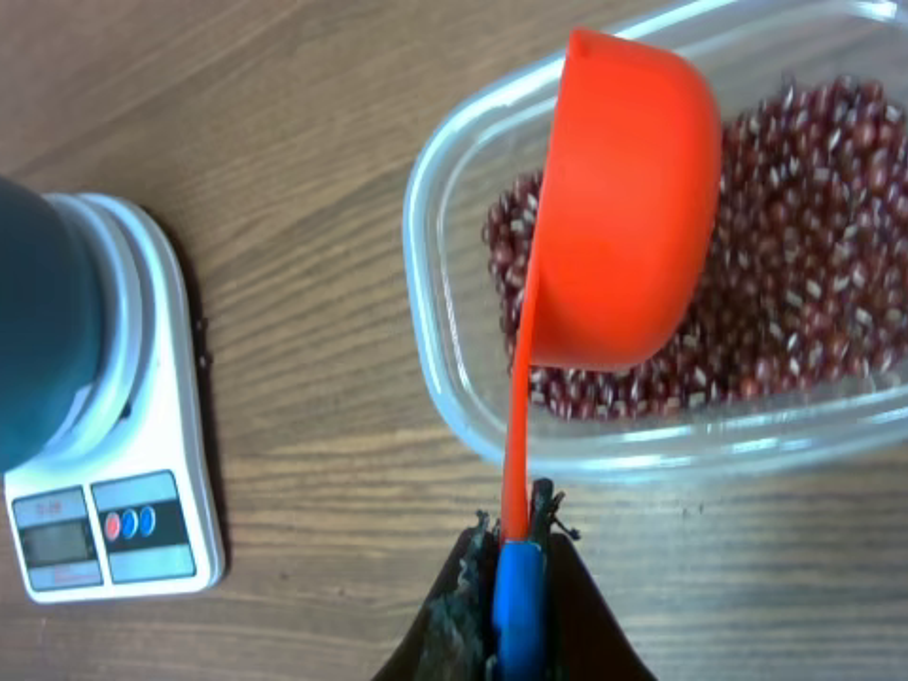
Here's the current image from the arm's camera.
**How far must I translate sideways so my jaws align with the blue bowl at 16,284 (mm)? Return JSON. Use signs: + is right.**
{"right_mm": -215}

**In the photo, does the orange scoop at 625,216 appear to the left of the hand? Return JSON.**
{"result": false}

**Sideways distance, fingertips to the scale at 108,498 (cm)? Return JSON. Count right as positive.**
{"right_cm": -22.7}

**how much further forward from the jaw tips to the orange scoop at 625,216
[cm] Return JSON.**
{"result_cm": 3.3}

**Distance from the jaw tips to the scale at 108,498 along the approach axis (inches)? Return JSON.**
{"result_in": 7.3}

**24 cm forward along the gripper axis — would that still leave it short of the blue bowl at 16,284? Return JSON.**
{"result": false}

